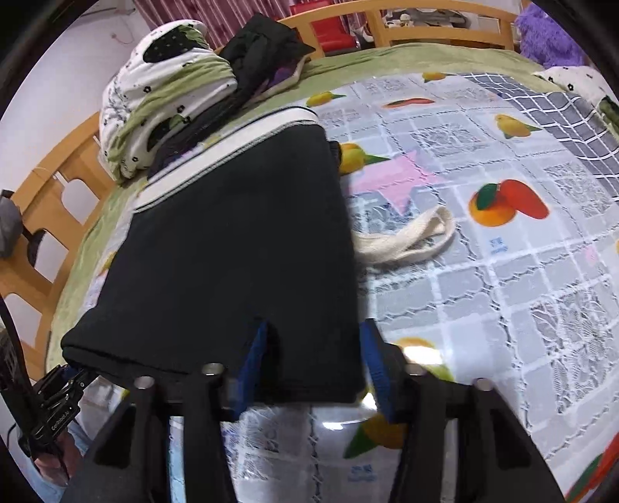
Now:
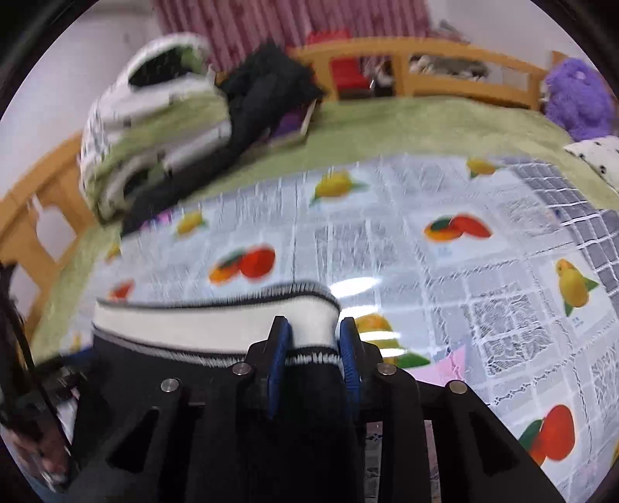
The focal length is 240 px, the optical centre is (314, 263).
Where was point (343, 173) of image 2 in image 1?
[327, 93]
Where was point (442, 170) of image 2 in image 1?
[402, 80]
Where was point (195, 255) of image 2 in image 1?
hidden
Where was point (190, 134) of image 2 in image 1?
[203, 89]
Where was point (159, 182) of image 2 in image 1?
[180, 129]
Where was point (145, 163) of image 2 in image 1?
[166, 117]
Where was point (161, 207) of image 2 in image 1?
[182, 149]
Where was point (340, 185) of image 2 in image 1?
[324, 98]
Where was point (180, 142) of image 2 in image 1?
[195, 96]
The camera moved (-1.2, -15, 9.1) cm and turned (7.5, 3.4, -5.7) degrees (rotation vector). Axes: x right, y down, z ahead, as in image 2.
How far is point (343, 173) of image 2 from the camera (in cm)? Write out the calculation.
Match in image 1: (327, 93)
Lens distortion: too large to triangulate
Depth ≈ 34.2 cm
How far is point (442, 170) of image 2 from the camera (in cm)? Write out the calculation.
Match in image 1: (402, 80)
Lens distortion: too large to triangulate
Depth ≈ 30.4 cm
